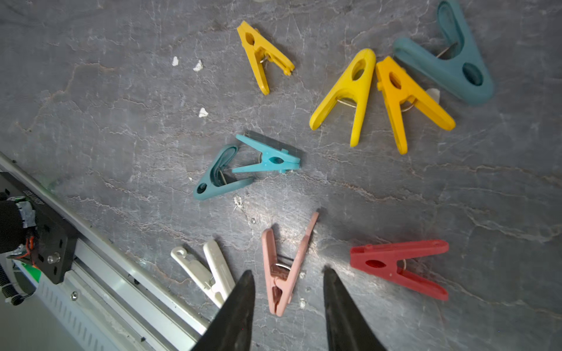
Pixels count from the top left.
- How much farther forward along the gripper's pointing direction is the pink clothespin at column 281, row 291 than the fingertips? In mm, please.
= 35
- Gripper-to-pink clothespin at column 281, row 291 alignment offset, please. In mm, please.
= 3 to the left / 58 down
